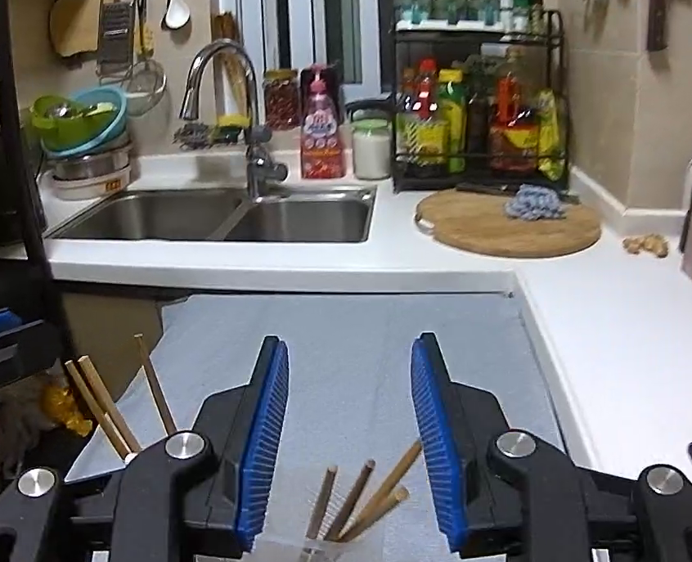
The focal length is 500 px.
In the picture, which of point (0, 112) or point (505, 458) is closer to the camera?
point (505, 458)

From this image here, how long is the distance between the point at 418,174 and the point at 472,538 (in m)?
1.08

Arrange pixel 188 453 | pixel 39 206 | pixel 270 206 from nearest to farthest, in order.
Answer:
pixel 188 453 → pixel 39 206 → pixel 270 206

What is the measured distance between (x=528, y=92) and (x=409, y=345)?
70.3 centimetres

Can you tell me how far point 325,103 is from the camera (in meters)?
1.15

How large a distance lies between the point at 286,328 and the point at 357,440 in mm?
239

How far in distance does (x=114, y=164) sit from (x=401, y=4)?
0.82 meters

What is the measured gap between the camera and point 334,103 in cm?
119.0

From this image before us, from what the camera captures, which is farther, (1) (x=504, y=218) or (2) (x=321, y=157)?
(2) (x=321, y=157)

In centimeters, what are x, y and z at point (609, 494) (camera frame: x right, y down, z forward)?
(4.3, 3.6, 6.9)

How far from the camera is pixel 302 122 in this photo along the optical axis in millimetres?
1187

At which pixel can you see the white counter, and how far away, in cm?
(633, 333), 54.2 cm

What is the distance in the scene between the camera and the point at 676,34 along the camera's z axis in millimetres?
617

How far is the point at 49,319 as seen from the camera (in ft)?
2.71

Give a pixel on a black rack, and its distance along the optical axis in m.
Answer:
(7,76), 0.632 m

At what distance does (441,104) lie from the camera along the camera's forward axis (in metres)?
1.05

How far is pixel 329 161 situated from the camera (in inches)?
47.24

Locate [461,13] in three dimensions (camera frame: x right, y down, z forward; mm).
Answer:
(255, -579, 962)

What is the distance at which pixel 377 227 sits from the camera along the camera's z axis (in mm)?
909

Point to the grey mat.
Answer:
(348, 339)
